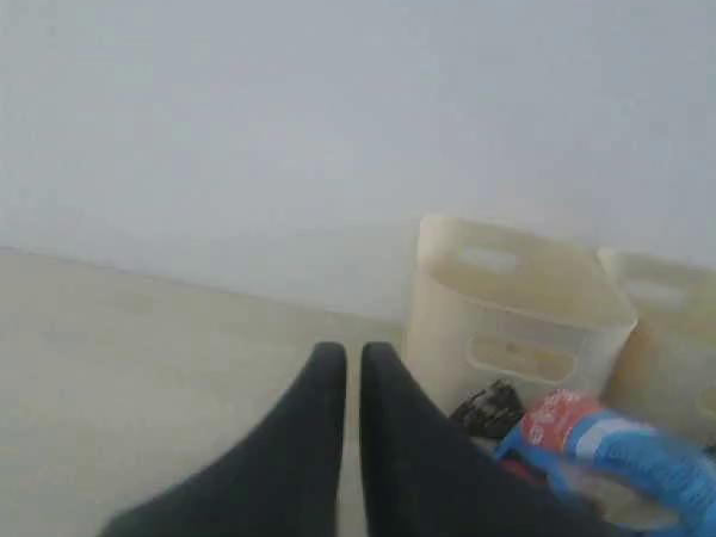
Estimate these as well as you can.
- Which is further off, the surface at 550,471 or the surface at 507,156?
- the surface at 507,156
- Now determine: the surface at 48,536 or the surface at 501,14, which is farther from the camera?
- the surface at 501,14
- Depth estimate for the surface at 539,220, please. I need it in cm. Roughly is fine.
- 68 cm
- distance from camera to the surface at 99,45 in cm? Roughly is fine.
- 65 cm
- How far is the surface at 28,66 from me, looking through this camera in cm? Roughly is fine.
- 67 cm
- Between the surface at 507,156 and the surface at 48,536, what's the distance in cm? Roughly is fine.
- 54 cm
